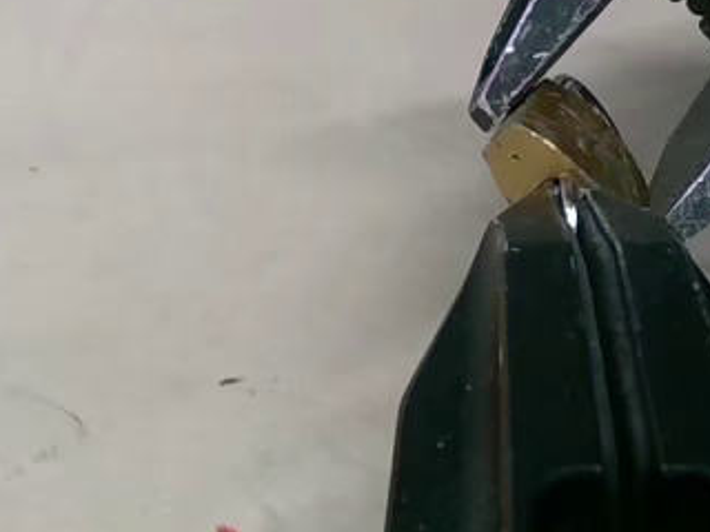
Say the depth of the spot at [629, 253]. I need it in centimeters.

The camera is 7.4cm from the spot at [629, 253].

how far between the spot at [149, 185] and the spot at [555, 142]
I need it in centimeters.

About 11.2cm.

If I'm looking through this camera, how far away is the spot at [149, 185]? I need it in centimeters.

Around 19.8cm.

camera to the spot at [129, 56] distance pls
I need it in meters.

Approximately 0.239m.

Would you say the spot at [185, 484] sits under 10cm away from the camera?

no

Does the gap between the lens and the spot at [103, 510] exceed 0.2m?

no

